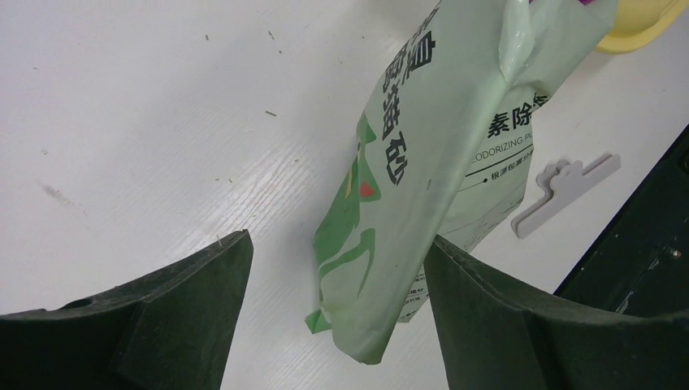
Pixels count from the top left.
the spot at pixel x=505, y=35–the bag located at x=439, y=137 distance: 0.043 metres
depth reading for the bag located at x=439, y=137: 0.138 metres
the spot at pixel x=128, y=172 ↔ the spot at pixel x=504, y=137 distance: 0.315 metres
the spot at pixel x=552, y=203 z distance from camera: 0.377 metres
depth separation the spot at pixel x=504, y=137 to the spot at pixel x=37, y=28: 0.141 metres
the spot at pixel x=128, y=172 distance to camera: 0.320 metres
